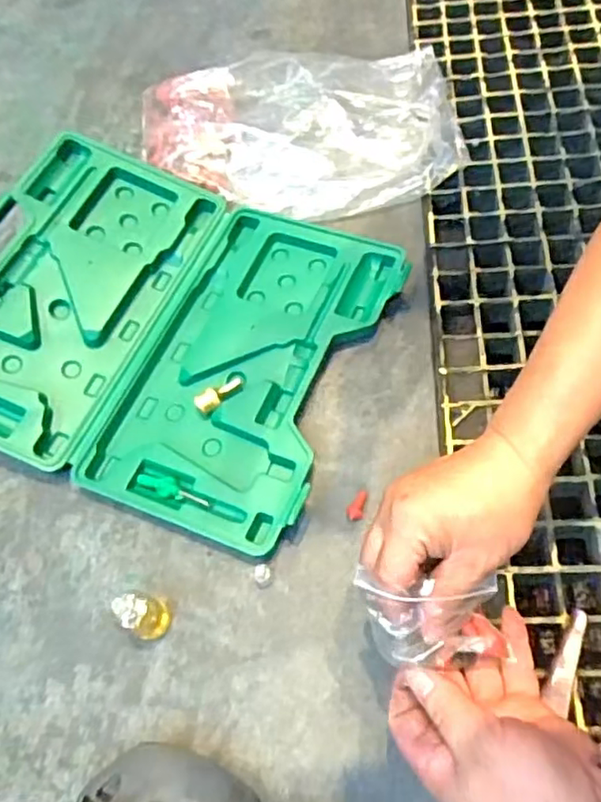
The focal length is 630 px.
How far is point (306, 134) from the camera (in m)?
0.712
